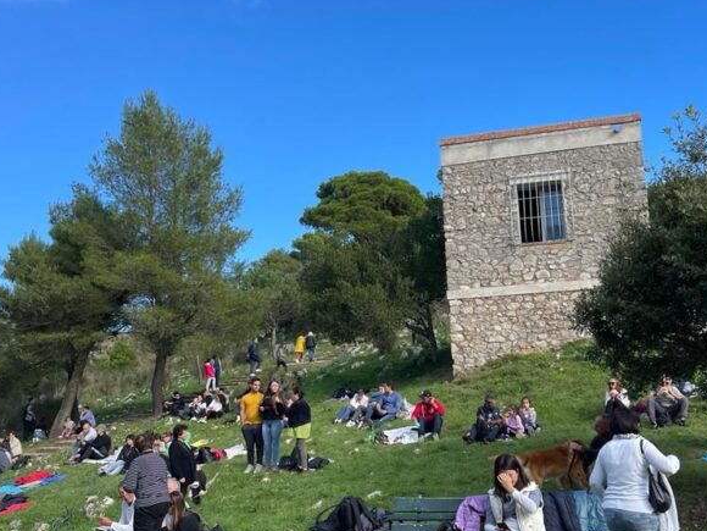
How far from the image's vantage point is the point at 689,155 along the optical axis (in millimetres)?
7658

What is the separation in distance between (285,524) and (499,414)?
18.6 feet

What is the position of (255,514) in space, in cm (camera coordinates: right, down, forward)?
(-138, 352, 938)

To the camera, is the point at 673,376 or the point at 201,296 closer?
the point at 673,376

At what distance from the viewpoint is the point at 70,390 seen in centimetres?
2483

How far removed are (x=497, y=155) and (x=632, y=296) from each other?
12.5 metres

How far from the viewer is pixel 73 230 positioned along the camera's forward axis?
23690 millimetres

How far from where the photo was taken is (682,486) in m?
8.25

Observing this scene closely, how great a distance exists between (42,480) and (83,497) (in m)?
3.70

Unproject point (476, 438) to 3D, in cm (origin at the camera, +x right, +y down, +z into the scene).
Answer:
(233, 329, 1247)

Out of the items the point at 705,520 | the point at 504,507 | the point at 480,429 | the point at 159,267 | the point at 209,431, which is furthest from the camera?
the point at 159,267

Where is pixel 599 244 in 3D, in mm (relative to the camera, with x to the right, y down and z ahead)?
(6932, -585, 18421)

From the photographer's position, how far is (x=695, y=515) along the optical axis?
7294 mm

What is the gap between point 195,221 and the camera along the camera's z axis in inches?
969

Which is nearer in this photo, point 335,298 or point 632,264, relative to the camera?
point 632,264

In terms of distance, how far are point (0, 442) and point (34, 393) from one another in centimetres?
1281

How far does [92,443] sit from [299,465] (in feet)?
25.1

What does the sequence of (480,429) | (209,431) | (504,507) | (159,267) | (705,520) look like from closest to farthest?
(504,507) < (705,520) < (480,429) < (209,431) < (159,267)

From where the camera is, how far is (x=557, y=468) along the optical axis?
26.4 feet

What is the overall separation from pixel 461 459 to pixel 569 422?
341 cm

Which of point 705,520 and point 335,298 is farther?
point 335,298

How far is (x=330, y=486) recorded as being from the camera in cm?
1020

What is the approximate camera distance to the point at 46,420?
28.6 m
